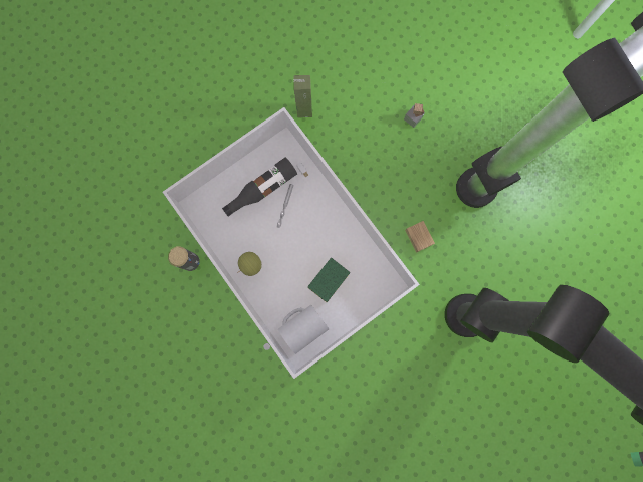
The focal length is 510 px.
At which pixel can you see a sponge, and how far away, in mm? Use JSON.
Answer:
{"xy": [329, 279], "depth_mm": 1402}

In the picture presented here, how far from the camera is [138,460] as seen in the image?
137.6 cm

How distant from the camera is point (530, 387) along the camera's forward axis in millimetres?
1400

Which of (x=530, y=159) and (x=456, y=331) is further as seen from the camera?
(x=456, y=331)

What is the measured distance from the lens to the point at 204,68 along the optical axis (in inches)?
60.73

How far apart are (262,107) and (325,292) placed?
58.2 cm

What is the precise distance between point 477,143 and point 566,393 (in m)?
0.741

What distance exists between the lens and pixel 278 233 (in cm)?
146.3

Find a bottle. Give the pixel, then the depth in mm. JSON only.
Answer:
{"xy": [262, 185], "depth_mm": 1424}

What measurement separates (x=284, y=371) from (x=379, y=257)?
0.411 meters

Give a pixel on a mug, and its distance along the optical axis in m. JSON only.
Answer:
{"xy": [302, 328], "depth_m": 1.331}

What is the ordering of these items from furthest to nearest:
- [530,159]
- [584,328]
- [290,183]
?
[290,183], [530,159], [584,328]

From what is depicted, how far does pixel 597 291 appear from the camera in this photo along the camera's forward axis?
143.8 centimetres

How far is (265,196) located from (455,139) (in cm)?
58.2

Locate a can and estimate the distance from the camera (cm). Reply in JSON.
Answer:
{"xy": [183, 258], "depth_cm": 132.2}

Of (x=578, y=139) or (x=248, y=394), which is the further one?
(x=578, y=139)

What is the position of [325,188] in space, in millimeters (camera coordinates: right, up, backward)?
(10, 153, -1483)

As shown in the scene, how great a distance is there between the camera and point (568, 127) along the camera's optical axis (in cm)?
92.2

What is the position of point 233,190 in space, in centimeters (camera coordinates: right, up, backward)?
(-25.5, 14.7, -148.3)

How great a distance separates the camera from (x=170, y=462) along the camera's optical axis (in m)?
1.375

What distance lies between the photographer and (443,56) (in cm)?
154.5
